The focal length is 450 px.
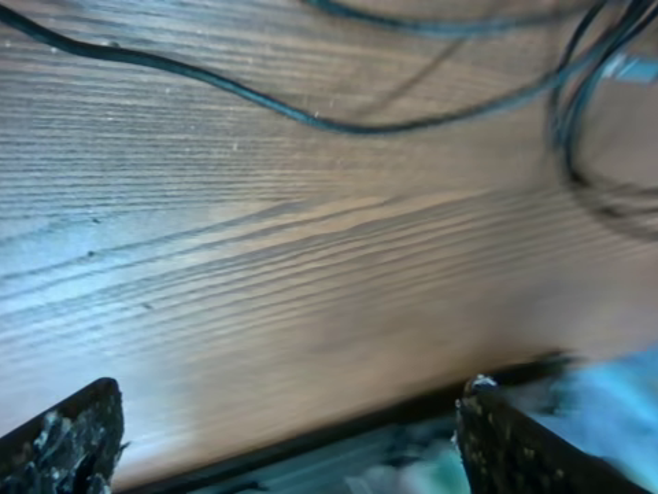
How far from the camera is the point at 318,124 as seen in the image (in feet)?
0.713

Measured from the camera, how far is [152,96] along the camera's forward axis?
0.173 metres

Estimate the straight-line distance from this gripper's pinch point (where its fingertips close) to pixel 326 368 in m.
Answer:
0.237

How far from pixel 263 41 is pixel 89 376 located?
0.189 m

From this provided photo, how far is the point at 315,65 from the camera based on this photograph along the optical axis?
7.91 inches

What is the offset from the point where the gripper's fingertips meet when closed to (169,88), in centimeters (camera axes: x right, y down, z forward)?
(-5.6, -9.7, 7.9)

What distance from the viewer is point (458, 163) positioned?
0.281 meters

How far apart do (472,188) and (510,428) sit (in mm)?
241

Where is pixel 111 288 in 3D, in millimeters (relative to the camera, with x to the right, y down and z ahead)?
(-105, 20, 207)

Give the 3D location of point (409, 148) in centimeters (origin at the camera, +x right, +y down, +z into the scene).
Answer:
(4.5, -5.5, 25.4)

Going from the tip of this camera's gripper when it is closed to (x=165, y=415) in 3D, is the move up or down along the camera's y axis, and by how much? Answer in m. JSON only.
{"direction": "down", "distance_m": 0.071}

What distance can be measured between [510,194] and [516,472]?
0.907 feet

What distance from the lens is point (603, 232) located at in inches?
16.67

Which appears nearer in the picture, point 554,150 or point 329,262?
point 329,262

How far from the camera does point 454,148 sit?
27.1 cm

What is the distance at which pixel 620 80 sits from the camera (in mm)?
316

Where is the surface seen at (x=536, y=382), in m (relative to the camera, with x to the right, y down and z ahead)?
(0.214, 0.140, 0.475)

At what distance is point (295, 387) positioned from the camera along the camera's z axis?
1.047 ft

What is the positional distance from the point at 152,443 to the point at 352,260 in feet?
0.572

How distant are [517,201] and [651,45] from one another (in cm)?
13.1

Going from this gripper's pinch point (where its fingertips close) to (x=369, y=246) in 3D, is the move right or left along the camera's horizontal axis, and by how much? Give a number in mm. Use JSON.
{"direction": "right", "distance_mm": 32}

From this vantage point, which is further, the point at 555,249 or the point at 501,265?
the point at 555,249

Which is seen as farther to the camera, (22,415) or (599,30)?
(599,30)

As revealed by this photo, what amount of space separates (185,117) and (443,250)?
20.3 cm

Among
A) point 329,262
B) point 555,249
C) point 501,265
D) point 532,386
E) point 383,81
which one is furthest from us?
point 532,386

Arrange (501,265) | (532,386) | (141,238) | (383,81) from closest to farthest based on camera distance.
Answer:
(141,238) → (383,81) → (501,265) → (532,386)

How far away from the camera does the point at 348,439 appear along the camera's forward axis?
36.5 cm
